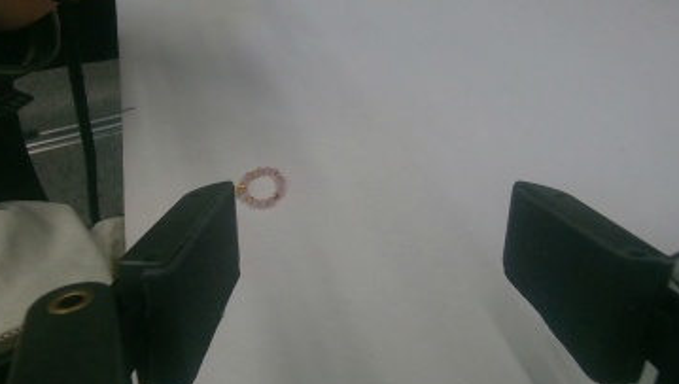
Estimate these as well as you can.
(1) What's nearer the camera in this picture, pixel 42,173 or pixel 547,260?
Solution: I'd say pixel 547,260.
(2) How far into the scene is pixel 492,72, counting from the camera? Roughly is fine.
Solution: Estimated at 304 millimetres.
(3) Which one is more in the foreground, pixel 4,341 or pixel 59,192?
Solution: Pixel 4,341.
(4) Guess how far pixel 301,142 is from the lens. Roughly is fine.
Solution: Depth: 257 millimetres.
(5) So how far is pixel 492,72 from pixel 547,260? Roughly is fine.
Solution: They're about 251 millimetres apart.
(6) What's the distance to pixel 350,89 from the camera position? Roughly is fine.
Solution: 290 millimetres.
